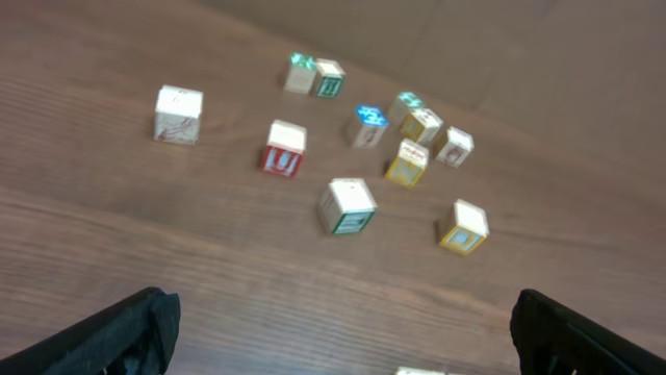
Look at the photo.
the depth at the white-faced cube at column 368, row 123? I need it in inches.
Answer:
13.6 inches
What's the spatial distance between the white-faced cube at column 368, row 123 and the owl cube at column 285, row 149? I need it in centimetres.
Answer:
11.2 centimetres
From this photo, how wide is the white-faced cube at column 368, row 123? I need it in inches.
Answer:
1.4 inches
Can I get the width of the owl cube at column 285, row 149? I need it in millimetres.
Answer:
28 millimetres
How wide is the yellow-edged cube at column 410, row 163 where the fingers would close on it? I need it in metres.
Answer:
0.030 metres
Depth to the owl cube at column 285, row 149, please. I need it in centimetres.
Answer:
26.8 centimetres
